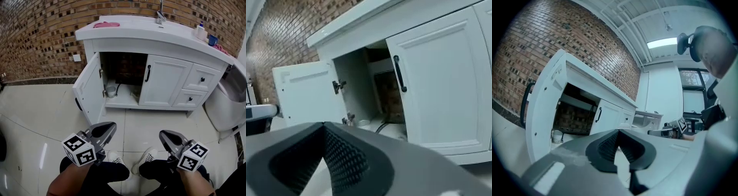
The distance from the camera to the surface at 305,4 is 97.5cm.
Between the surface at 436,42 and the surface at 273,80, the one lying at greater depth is the surface at 273,80.
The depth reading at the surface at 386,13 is 36.2cm.
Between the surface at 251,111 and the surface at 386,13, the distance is 47.1cm.
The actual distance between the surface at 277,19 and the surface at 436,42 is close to 217.1cm.
